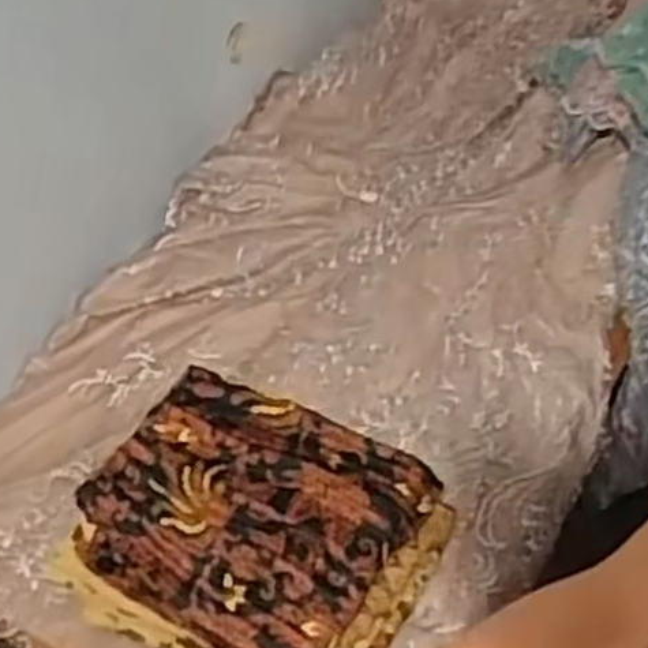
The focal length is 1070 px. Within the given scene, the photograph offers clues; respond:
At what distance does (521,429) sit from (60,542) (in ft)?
1.501

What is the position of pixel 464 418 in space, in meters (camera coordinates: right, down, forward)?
(0.141, 0.094, 1.080)

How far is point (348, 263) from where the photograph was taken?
1.209 meters

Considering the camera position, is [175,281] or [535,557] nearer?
[535,557]

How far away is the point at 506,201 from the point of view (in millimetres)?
1263

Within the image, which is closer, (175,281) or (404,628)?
(404,628)

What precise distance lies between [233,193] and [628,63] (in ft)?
1.562

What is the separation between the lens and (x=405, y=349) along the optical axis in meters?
1.156

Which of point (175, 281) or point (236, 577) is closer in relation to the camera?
point (236, 577)

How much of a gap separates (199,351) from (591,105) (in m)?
0.533

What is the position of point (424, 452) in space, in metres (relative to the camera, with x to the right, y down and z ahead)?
(0.099, 0.126, 1.060)

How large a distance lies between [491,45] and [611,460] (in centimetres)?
59.9

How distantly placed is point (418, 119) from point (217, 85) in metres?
0.256

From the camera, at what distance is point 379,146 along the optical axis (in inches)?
52.29

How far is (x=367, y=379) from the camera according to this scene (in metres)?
1.111

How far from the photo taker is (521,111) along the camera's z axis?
4.391 ft

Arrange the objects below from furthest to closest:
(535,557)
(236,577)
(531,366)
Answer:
(531,366) → (535,557) → (236,577)

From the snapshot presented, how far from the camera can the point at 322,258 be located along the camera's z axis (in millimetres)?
1211

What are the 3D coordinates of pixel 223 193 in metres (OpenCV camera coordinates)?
(-0.119, -0.155, 1.267)

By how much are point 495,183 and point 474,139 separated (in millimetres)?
76

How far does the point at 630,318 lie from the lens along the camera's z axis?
1137 mm

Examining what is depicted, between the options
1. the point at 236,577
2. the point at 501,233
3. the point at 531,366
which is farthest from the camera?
the point at 501,233

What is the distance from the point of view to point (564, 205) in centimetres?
124.4
